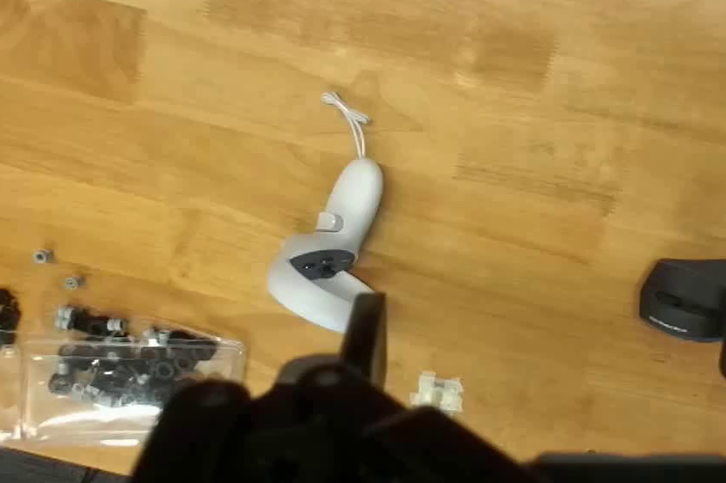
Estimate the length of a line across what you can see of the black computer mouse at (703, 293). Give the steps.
True size: about 6.6 cm
Edges: (703, 340), (704, 259)
Apparent size = sqrt((704 - 703)^2 + (340 - 259)^2) = 81 px
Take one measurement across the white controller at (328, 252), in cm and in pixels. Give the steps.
True size: about 15.3 cm
Edges: (307, 319), (363, 143)
Apparent size = sqrt((363 - 307)^2 + (319 - 143)^2) = 185 px
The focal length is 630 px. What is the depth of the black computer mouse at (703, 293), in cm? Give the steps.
Distance = focal length * true size / apparent size = 630 * 6.6 / 81 = 51.3 cm
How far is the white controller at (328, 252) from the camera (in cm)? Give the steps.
Distance = focal length * true size / apparent size = 630 * 15.3 / 185 = 52.1 cm
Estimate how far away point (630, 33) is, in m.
0.482
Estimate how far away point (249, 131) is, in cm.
52.9
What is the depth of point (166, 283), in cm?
57.8
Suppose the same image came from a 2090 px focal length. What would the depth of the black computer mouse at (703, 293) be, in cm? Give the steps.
Distance = focal length * true size / apparent size = 2090 * 6.6 / 81 = 170.3 cm
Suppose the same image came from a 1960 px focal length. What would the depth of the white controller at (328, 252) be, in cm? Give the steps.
Distance = focal length * true size / apparent size = 1960 * 15.3 / 185 = 162.1 cm
